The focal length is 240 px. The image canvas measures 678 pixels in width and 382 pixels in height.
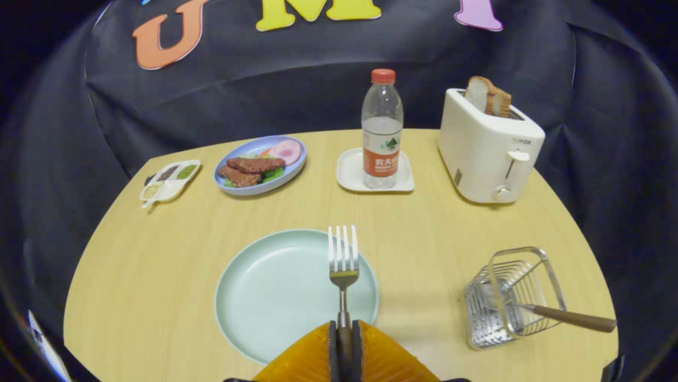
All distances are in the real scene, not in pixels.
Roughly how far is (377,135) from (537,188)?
37.8 centimetres

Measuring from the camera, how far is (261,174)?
46.9cm

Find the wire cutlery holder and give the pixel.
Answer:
(513, 296)

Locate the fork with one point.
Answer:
[343,267]

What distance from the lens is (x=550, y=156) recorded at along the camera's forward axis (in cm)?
64.6

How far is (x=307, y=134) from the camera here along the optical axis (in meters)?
0.631

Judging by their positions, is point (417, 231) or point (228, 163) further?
point (228, 163)

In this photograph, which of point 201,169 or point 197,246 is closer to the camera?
point 197,246

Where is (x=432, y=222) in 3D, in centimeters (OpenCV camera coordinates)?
(14.6, 5.4, 35.8)

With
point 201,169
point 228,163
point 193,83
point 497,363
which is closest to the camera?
point 497,363

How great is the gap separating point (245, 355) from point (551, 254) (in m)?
0.472

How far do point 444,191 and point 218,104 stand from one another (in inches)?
27.58

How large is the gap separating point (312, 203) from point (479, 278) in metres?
0.294

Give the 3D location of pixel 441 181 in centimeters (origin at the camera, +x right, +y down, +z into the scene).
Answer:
(19.4, -2.5, 43.6)

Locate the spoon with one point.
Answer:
(565,316)

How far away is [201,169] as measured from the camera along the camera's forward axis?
553mm

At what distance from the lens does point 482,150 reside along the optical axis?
0.307 m

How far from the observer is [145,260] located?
1.090 ft

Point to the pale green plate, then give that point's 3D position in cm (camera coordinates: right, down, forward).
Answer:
[266, 296], at (-9.4, 15.1, 27.3)

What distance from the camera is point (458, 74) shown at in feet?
1.890

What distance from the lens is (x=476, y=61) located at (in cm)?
53.5
